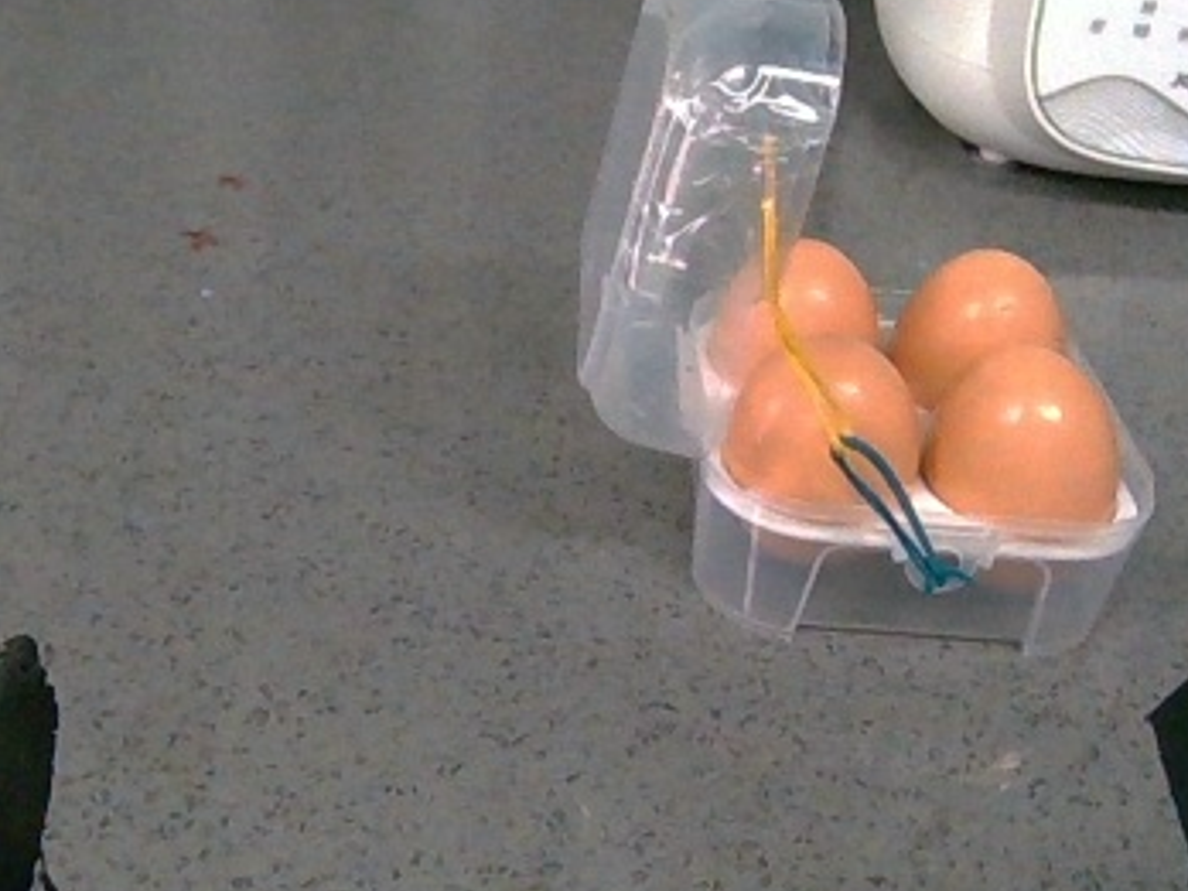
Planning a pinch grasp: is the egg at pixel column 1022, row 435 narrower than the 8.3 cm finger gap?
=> Yes
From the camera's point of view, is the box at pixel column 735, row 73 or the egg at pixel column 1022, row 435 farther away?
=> The egg
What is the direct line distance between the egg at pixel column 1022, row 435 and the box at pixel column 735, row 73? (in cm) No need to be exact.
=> ~10 cm
